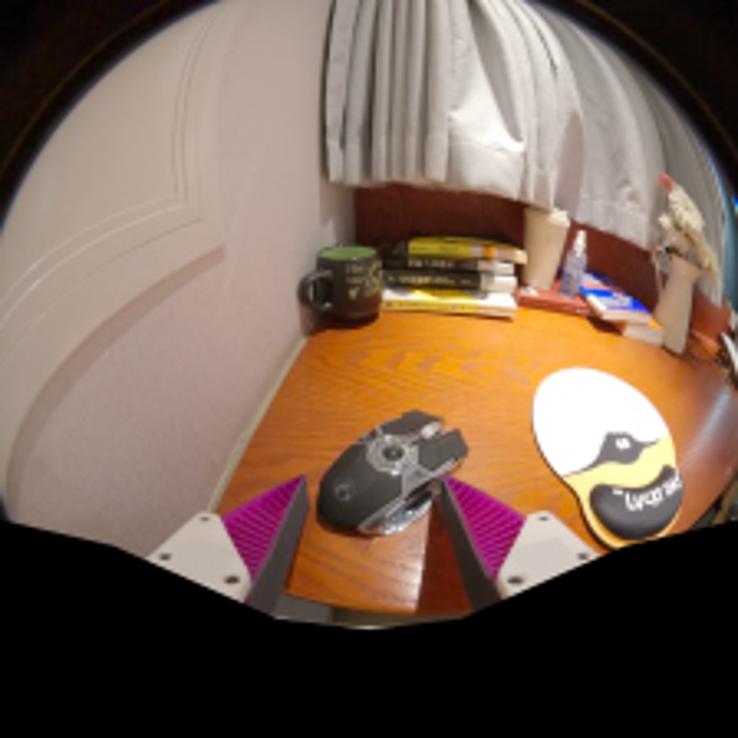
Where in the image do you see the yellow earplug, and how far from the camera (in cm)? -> yellow earplug not found
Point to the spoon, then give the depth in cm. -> not found
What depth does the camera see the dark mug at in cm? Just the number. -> 35.1
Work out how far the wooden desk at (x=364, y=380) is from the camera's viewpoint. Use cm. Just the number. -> 30.6
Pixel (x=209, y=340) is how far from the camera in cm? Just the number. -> 18.5
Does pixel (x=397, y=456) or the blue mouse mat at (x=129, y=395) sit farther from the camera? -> blue mouse mat not found
